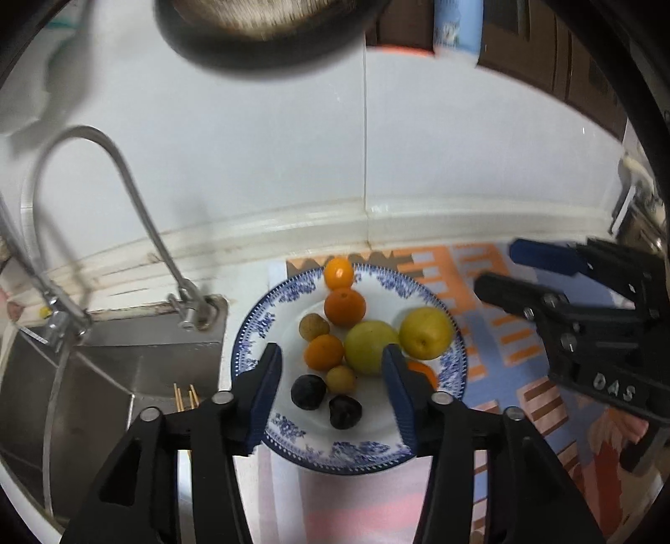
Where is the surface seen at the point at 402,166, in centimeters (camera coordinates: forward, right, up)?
(27.9, 8.4, 14.1)

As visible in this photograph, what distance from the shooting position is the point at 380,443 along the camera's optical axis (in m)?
0.164

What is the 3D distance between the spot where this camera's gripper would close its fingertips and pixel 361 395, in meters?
0.093

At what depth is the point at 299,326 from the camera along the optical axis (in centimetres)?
23.3

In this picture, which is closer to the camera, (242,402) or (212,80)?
(242,402)

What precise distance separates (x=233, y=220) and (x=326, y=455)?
278mm

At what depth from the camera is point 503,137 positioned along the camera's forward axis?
24.7 cm

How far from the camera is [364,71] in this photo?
7.57 inches

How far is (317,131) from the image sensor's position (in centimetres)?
23.8

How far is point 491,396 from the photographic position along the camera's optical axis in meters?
0.186

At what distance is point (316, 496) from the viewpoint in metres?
0.143

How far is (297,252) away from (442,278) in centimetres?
18.6

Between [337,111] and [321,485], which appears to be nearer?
[321,485]

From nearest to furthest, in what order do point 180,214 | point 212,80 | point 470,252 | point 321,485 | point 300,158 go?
point 321,485
point 212,80
point 300,158
point 180,214
point 470,252

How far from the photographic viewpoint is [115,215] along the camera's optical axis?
0.832 ft

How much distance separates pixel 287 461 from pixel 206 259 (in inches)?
10.57

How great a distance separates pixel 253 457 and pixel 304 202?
275 millimetres

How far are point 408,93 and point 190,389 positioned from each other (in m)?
0.391

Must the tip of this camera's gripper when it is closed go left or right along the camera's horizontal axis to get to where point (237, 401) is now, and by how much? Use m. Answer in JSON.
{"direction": "left", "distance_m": 0.032}

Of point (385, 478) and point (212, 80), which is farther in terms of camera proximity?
point (212, 80)

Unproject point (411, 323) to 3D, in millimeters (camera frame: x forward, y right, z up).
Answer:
(202, 64, -32)

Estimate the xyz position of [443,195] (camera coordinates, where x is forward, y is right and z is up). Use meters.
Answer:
(0.313, 0.152, 0.121)

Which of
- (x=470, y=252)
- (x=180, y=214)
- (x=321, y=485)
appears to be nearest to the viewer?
(x=321, y=485)

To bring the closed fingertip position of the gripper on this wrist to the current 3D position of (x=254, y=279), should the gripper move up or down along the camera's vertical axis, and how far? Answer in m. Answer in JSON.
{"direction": "up", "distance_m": 0.041}

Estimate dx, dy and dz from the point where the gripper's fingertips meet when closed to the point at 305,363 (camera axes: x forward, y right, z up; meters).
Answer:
(0.092, -0.024, -0.036)

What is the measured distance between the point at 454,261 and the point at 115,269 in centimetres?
50.2

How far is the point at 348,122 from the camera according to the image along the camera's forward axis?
0.769ft
